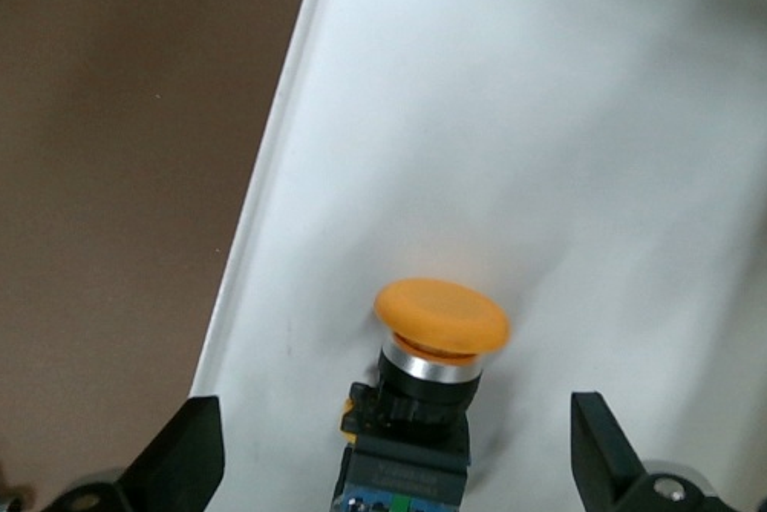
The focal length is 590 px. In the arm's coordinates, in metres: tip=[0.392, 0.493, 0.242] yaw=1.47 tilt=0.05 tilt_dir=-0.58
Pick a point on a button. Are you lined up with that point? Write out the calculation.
Button: at (420, 406)
Where the gripper would land: (396, 403)
Error right in the image: about 0.007 m
Error up in the image: about 0.003 m
Image right, in the arm's axes = (cos(yaw), sin(yaw)) = (cos(1.47), sin(1.47)) = (0.101, 0.995)
Image up, in the arm's axes = (-sin(yaw), cos(yaw)) = (-0.995, 0.101)
Move = error right * image right + error up * image up = 0.007 * (0.101, 0.995) + 0.003 * (-0.995, 0.101) = (-0.002, 0.007) m
New position = tip + move = (0.392, 0.493) + (-0.002, 0.007) = (0.390, 0.500) m
Distance to move = sqrt((-0.002)^2 + 0.007^2) = 0.007 m
Lined up (within 0.02 m)? 0.007 < 0.02, so yes
